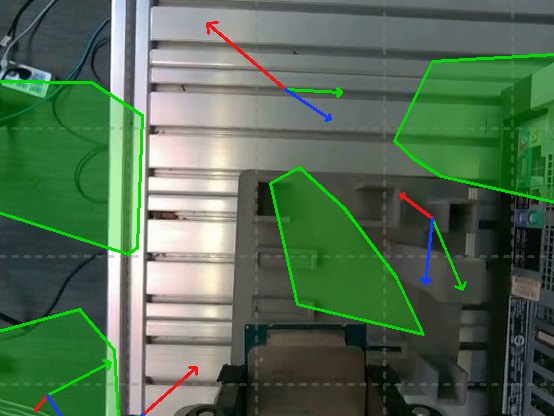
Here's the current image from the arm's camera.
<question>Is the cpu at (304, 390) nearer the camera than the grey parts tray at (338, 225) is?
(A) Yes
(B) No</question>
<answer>A</answer>
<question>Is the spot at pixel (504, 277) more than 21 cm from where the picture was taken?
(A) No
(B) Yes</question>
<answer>B</answer>
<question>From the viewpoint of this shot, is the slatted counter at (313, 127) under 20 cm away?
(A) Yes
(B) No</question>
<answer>B</answer>
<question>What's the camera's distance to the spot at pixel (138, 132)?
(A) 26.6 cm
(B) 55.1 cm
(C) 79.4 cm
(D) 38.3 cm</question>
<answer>D</answer>
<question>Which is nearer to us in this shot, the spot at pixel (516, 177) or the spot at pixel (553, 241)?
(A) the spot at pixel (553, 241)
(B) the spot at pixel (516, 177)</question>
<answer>A</answer>
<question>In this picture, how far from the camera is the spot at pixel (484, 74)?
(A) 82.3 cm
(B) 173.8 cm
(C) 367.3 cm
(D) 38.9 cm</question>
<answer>D</answer>
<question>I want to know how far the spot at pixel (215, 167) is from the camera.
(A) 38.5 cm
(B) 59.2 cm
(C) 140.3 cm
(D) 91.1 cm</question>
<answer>A</answer>
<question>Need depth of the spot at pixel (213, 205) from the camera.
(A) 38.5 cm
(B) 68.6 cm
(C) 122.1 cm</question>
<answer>A</answer>
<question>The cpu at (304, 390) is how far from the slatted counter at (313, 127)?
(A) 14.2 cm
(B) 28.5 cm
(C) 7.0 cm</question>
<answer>B</answer>
